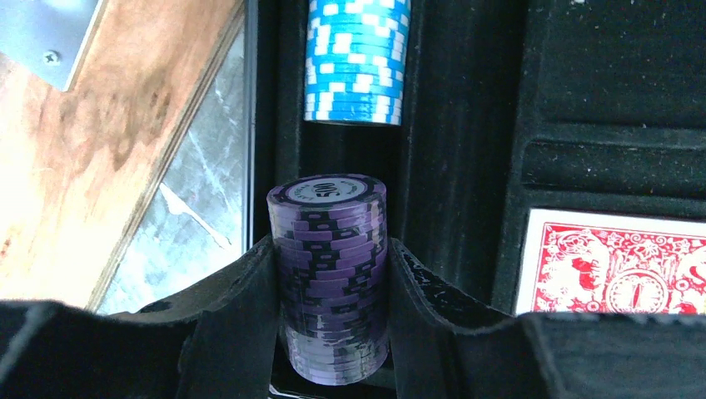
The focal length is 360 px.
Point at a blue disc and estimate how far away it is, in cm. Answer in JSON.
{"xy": [344, 87], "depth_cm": 12.9}
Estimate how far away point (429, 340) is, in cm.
6.5
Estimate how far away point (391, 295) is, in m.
0.119
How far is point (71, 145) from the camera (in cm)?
19.1
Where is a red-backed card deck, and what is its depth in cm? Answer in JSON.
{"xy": [611, 263], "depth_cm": 14.5}
